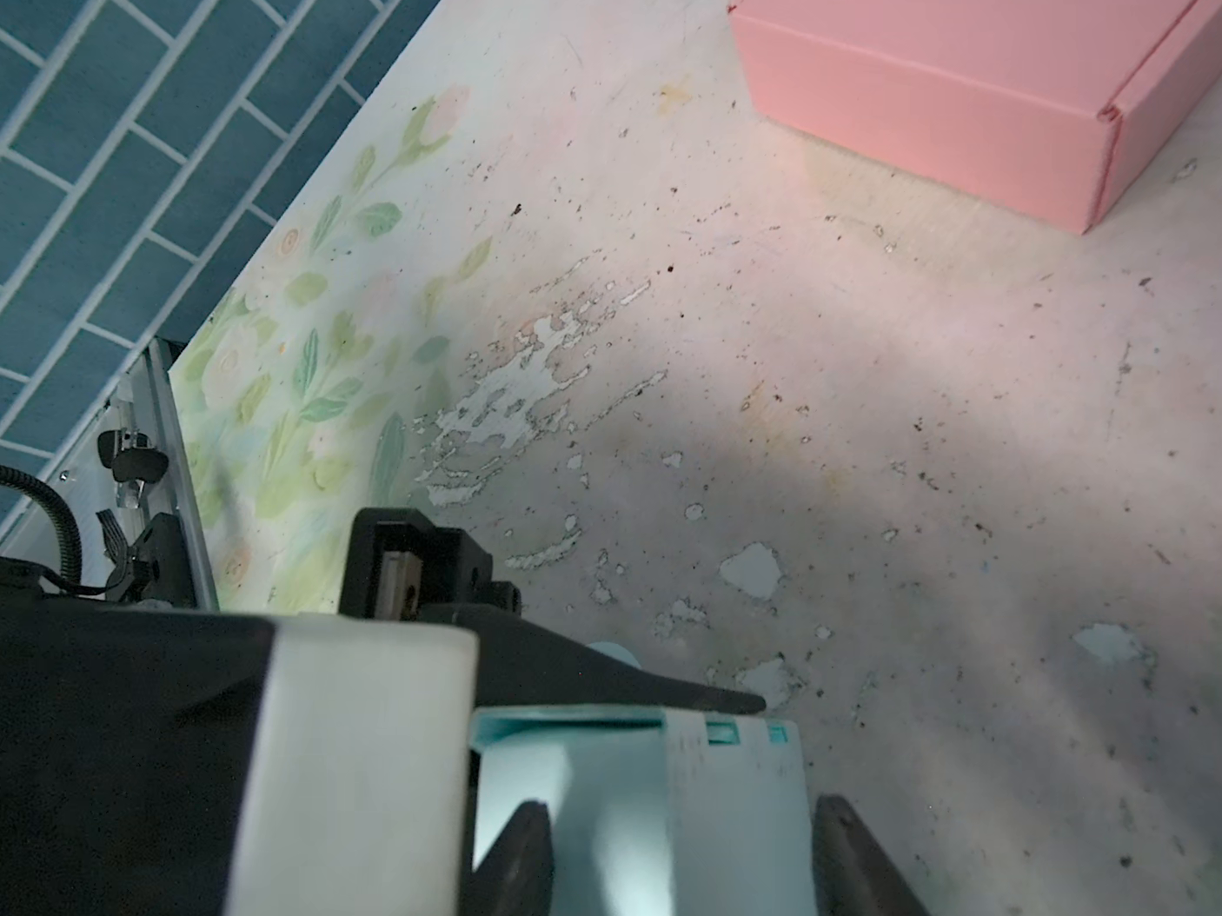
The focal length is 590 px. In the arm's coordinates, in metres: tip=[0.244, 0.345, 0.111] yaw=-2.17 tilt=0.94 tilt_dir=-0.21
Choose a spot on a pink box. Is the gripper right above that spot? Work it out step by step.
Pink box: pixel (1005, 69)
Going straight down, the gripper lands at: (668, 830)
Offset right in the image: about 0.081 m
Offset up in the image: about 0.180 m
Image right, in the arm's axes = (cos(yaw), sin(yaw)) = (cos(-2.17), sin(-2.17)) = (-0.564, -0.826)
Image up, in the arm's axes = (-sin(yaw), cos(yaw)) = (0.826, -0.564)
Move = offset right * image right + offset up * image up = 0.081 * (-0.564, -0.826) + 0.180 * (0.826, -0.564) = (0.103, -0.168) m
Target = tip + move = (0.244, 0.345) + (0.103, -0.168) = (0.347, 0.177) m
Length of the move = sqrt(0.103^2 + (-0.168)^2) = 0.197 m
Lined up (within 0.02 m)? 0.197 >= 0.02, so no
